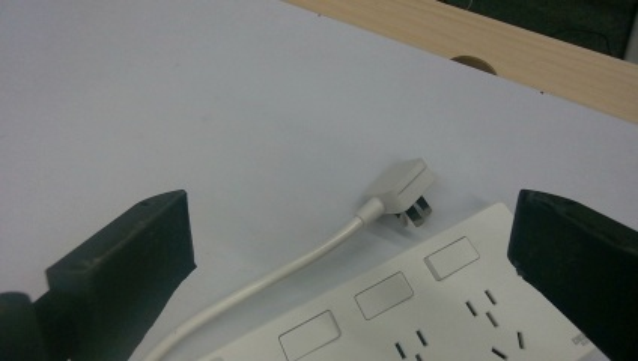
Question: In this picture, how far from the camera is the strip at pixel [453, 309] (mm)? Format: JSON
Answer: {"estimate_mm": 169}

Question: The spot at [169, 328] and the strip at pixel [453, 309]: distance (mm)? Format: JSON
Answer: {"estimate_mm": 158}

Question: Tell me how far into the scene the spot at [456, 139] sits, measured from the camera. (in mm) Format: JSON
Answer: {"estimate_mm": 240}

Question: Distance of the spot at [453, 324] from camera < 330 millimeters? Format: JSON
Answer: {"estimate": true}

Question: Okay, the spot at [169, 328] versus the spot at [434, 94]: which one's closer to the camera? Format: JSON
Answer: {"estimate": "spot at [169, 328]"}

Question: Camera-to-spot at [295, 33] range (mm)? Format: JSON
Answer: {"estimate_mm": 287}

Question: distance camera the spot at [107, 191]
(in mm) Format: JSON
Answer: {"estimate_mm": 223}

